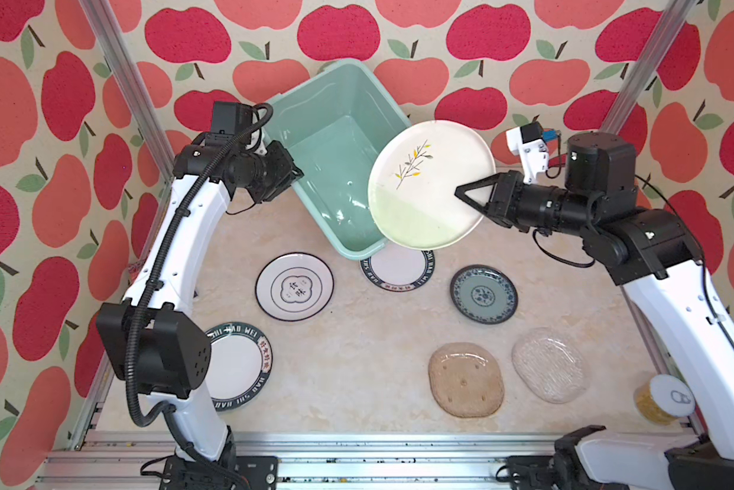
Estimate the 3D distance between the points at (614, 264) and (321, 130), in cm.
71.8
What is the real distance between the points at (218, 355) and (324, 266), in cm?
29.6
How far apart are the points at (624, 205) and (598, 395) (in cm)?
53.0
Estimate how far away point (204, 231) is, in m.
0.536
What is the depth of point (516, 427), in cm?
81.4
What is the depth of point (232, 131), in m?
0.625
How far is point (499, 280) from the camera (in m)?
1.004
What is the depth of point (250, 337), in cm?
91.3
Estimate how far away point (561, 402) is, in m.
0.827
